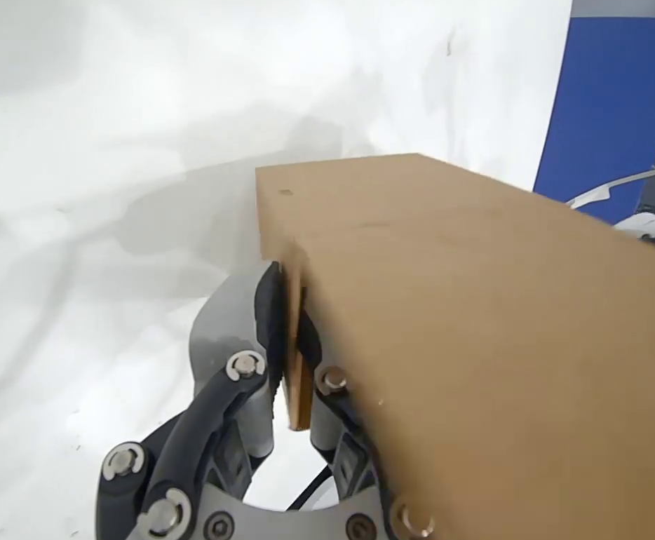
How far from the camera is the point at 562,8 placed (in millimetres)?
393

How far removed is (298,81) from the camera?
175 mm

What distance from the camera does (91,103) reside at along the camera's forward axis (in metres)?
0.111

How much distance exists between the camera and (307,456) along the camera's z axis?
335 millimetres

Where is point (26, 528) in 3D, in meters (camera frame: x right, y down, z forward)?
(-0.151, 0.131, 0.135)

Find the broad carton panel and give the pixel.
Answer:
(482, 351)

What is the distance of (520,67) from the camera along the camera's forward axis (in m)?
0.365

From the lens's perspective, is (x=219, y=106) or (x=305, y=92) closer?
(x=219, y=106)

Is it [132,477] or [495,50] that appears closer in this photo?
[132,477]

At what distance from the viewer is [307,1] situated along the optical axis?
0.536 feet

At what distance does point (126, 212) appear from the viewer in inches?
5.17

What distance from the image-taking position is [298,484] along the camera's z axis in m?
0.344

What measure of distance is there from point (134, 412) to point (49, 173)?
0.410 ft

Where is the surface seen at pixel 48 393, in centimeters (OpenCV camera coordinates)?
(-12.2, 5.4, 12.7)

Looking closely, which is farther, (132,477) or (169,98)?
(169,98)

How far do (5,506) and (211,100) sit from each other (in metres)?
0.211

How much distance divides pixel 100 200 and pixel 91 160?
15 mm

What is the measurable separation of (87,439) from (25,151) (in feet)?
0.444
